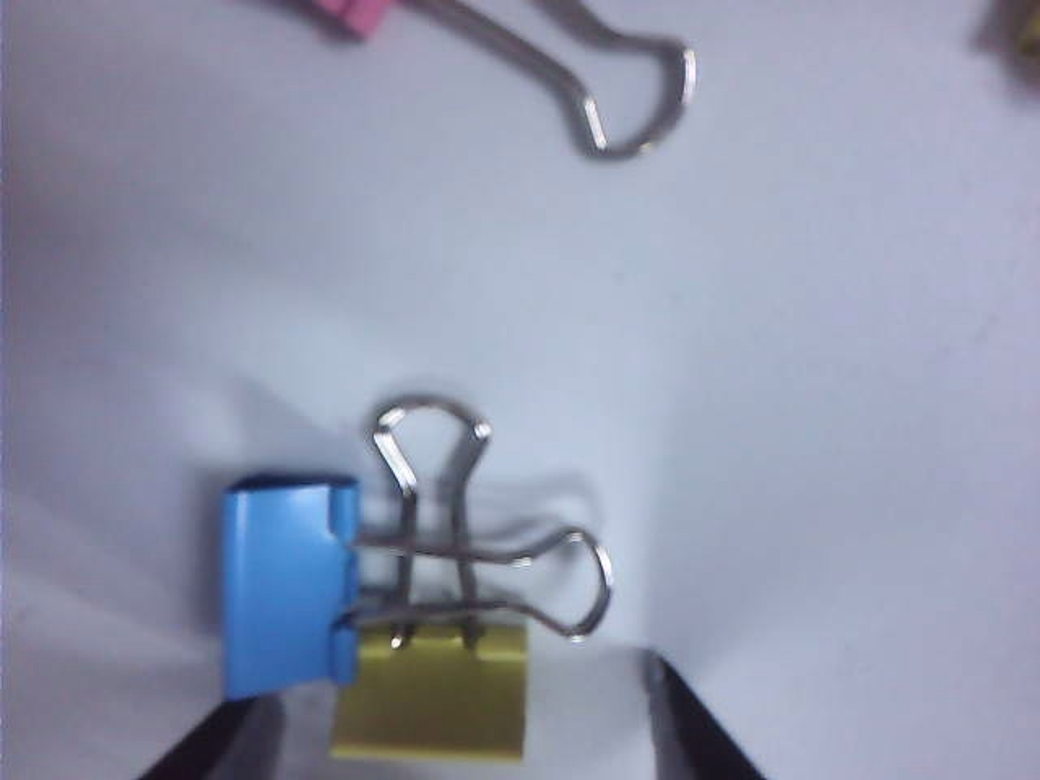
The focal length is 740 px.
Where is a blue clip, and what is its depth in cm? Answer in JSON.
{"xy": [293, 585], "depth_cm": 9.2}
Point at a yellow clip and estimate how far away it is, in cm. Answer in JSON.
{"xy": [429, 697], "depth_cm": 9.7}
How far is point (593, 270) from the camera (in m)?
0.09
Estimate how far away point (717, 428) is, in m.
0.09
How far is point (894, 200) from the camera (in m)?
0.08
